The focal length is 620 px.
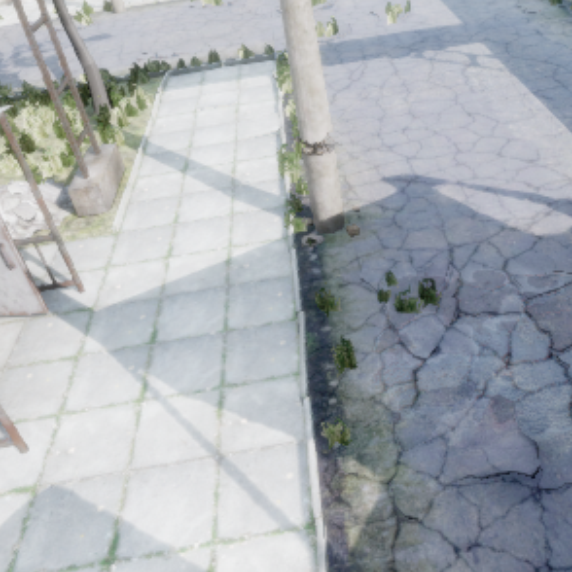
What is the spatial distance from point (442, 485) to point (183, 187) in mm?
7806

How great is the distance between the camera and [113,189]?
12.2m

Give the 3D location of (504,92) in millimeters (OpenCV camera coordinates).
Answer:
(4885, -4322, 13139)

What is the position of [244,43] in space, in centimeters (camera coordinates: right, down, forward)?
(-123, -746, 1864)

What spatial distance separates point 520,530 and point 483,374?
1.91m

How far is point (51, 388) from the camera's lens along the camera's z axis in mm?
8468

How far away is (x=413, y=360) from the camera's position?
302 inches

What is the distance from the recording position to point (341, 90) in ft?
48.0

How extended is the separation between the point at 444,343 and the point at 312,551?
301cm

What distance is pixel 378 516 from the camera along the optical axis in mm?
6235

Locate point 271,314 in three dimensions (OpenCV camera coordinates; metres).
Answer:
(-0.17, 0.36, 8.81)

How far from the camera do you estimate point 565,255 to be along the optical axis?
338 inches

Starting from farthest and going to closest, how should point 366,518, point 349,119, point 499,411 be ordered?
point 349,119 → point 499,411 → point 366,518

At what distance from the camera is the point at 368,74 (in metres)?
15.2

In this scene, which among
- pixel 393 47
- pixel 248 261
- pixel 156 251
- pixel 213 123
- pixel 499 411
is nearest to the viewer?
pixel 499 411

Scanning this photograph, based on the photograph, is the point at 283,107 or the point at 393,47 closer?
the point at 283,107

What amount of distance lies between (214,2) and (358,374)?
19.4 metres

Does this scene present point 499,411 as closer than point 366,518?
No

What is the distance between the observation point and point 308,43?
8.49 metres

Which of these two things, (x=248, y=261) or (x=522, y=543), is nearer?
(x=522, y=543)

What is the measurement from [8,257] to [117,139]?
5.83 meters

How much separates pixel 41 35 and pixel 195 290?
1790cm

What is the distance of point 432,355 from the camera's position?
768cm
